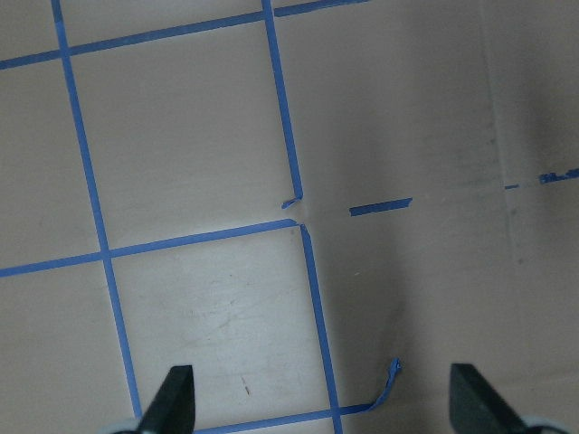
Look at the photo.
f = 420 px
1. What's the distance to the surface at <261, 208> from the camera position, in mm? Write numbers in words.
Five hundred millimetres
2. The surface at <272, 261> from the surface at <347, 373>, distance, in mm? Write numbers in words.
One hundred sixty-six millimetres
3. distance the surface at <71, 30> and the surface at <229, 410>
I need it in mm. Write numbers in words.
Four hundred ninety-five millimetres
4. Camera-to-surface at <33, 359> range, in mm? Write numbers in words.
Five hundred eighteen millimetres
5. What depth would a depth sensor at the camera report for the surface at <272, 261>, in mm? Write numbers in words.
Five hundred four millimetres
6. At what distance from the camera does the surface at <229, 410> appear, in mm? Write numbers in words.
Five hundred eighteen millimetres
